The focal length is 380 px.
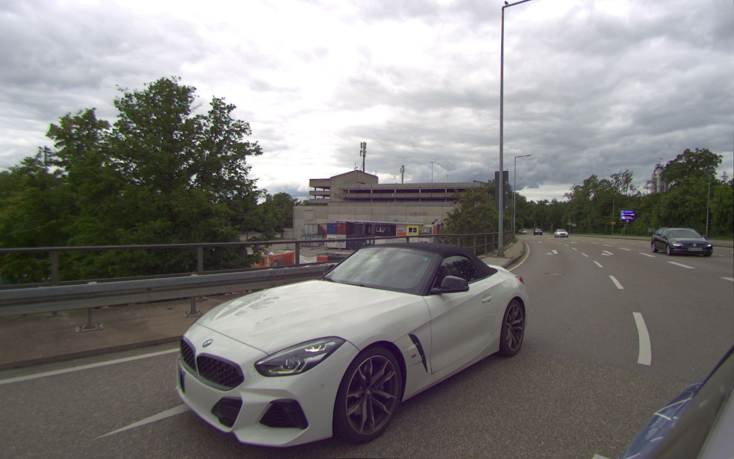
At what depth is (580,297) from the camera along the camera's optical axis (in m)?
7.89

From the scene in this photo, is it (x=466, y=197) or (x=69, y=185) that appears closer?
(x=69, y=185)

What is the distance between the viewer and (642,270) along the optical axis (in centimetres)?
1261

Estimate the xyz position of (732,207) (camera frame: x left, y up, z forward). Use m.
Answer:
(-44.04, 1.98, 45.12)

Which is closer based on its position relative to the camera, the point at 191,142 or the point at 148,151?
the point at 148,151

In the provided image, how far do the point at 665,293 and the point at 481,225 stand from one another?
31454 mm

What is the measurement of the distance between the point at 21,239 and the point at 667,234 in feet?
110

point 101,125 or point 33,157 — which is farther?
point 101,125

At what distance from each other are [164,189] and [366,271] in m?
15.3

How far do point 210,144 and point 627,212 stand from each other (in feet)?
288

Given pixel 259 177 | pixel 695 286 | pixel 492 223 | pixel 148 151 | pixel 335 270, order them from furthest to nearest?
1. pixel 492 223
2. pixel 259 177
3. pixel 148 151
4. pixel 695 286
5. pixel 335 270

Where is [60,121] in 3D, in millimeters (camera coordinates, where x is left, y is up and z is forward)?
(16411, 5435, 20686)

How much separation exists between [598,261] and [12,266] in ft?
89.2

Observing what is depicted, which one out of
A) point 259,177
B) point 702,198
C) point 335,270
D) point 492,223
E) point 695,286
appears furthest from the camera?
point 702,198

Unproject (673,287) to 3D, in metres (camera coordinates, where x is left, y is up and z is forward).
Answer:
(-7.37, -1.43, 8.98)

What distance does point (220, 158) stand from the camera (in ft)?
60.6

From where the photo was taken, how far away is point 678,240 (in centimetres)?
1978

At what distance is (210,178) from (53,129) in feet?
33.4

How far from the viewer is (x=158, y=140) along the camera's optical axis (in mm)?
16018

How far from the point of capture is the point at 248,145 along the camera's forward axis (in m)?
19.4

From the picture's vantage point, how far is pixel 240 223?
1882 cm

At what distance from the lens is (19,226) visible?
19.9 m

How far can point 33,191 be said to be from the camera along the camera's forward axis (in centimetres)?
1903
